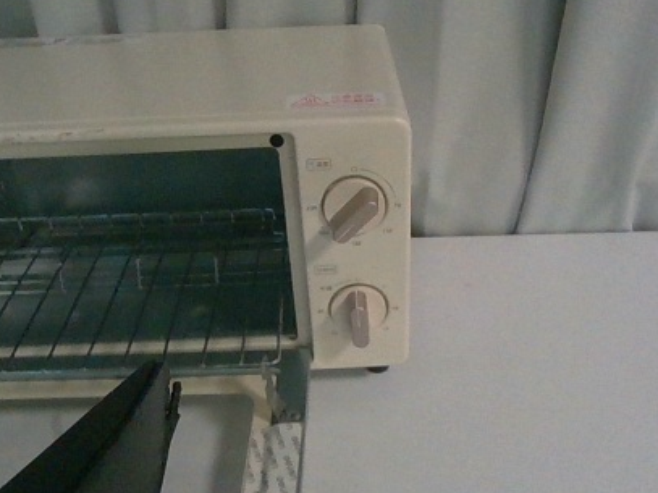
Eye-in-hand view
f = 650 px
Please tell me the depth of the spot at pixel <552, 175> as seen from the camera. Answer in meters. Approximately 0.542 m
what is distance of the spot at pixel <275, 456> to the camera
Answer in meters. Approximately 0.379 m
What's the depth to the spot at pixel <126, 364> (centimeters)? Approximately 42.0 cm
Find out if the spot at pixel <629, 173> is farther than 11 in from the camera Yes
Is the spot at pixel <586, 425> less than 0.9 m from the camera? Yes
